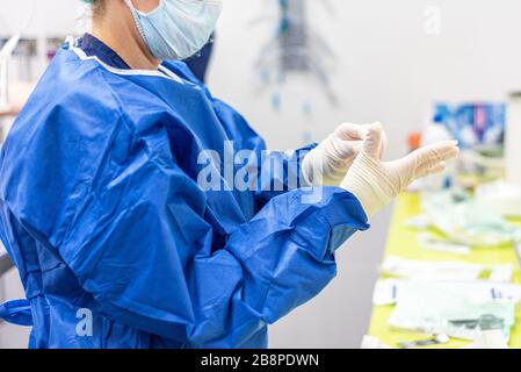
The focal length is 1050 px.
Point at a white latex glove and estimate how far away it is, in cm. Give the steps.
Pixel: (391, 173)
Edges: (342, 187), (456, 147)
Size in pixels = √((456 − 342)² + (187 − 147)²) = 121 px
Physical size ≈ 17.4 cm
Depth = focal length × physical size ÷ size in pixels = 1050 × 17.4 ÷ 121 = 151.0 cm
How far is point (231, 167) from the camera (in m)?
1.63
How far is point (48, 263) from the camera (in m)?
1.42
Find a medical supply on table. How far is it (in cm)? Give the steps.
Pixel: (444, 270)
Edges: (381, 267), (512, 273)
Size in pixels = √((512 − 381)² + (273 − 267)²) = 131 px
Physical size ≈ 26.1 cm
Depth = focal length × physical size ÷ size in pixels = 1050 × 26.1 ÷ 131 = 209.2 cm
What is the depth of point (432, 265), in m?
2.12
